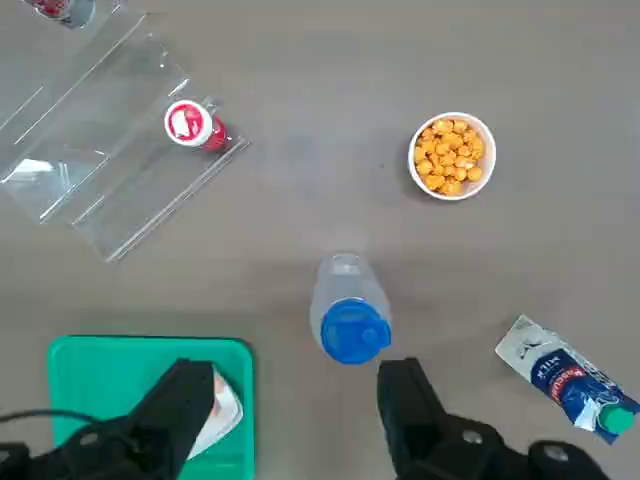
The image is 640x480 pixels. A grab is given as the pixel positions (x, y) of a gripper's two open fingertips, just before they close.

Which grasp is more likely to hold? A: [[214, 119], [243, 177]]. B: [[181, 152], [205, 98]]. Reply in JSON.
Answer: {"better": "B", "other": "finger_hits_object"}

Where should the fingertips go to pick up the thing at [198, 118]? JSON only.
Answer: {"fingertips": [[186, 153], [206, 100]]}

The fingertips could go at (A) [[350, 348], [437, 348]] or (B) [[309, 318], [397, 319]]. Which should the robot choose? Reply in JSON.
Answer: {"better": "B", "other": "finger_hits_object"}

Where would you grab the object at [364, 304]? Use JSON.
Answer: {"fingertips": [[309, 326], [396, 315]]}

